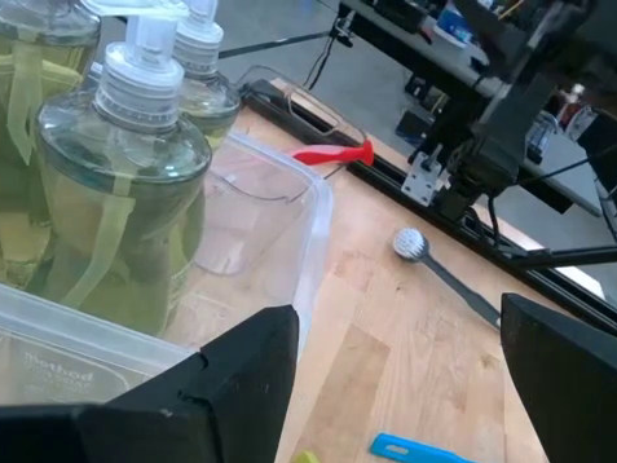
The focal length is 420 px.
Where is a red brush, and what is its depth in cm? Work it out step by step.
Pixel: (314, 154)
Edges: (292, 152), (373, 152)
Size in the image = 373 - 292 = 81 px
True size: about 9.2 cm
Distance = focal length * true size / size in the image = 420 * 9.2 / 81 = 47.7 cm
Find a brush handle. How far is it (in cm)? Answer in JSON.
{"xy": [475, 301], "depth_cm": 54.1}
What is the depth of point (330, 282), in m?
0.455
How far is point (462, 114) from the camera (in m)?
0.915
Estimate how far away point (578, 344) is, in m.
0.074
